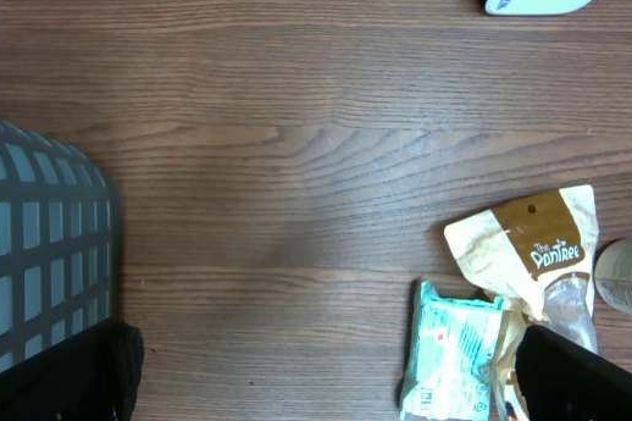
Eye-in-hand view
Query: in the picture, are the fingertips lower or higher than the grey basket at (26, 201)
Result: lower
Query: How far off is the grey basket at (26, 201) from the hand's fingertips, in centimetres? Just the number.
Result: 18.4
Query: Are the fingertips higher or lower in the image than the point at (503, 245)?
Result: lower
